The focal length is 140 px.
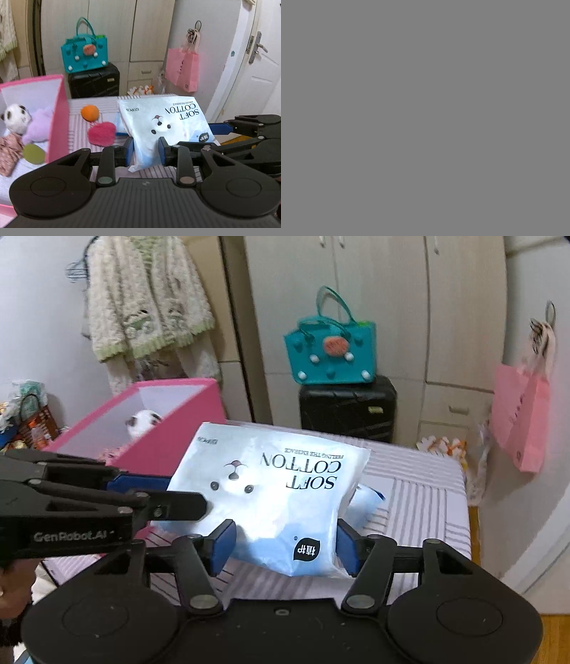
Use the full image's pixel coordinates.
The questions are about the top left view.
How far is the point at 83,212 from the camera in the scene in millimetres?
39

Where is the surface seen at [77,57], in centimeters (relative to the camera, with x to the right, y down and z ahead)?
(-40.3, -35.1, 77.5)

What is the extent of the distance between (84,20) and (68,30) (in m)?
0.13

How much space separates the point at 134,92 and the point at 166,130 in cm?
118.1

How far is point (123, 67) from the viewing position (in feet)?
3.82

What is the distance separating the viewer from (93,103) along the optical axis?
15.87 inches

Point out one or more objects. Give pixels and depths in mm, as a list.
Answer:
- pink box (58, 119): 211 mm

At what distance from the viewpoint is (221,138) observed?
1.16 m

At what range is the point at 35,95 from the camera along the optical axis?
0.29 metres

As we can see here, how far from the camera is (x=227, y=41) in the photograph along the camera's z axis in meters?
0.59

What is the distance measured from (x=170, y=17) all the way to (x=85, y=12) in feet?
2.35

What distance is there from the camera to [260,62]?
65.7cm

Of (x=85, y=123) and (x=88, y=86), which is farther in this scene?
(x=88, y=86)

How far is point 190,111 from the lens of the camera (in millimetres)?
191

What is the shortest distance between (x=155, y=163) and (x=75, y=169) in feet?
0.36

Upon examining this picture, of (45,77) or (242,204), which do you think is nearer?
(242,204)

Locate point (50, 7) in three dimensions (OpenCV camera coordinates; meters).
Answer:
(-0.629, -0.715, 0.586)

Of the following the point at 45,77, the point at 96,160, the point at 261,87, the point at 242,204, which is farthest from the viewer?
the point at 261,87
